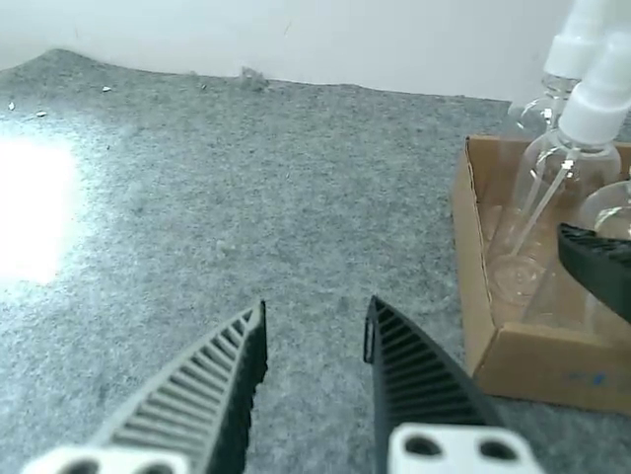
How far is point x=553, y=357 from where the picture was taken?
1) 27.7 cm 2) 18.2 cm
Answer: 2
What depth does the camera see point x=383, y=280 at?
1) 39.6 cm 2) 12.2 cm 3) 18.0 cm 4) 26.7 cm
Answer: 4
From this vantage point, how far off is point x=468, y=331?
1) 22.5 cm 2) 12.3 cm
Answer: 1
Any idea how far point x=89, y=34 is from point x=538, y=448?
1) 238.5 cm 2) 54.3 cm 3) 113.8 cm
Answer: 2
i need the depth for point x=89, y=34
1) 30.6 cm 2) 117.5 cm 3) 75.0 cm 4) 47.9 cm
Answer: 4
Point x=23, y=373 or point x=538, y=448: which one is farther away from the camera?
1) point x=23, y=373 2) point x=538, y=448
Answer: 1
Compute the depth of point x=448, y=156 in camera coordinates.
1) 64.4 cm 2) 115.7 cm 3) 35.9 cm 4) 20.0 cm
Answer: 3
